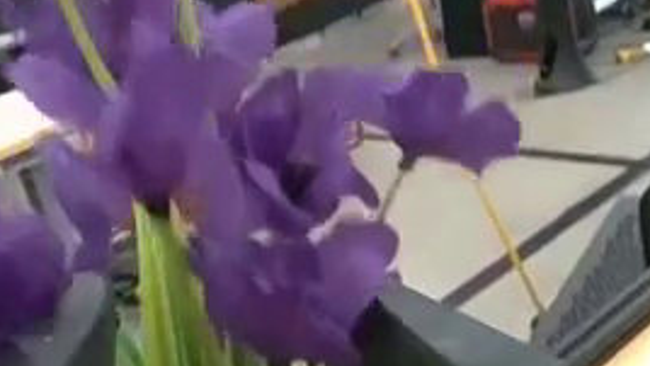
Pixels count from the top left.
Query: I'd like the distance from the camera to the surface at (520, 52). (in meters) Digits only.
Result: 4.07
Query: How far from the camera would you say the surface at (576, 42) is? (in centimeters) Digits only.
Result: 369
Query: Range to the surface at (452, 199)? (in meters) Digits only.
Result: 2.93
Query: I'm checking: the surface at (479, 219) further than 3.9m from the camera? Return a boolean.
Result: False
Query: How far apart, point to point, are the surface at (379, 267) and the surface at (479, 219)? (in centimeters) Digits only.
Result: 269
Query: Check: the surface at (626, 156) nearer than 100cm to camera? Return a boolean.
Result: False
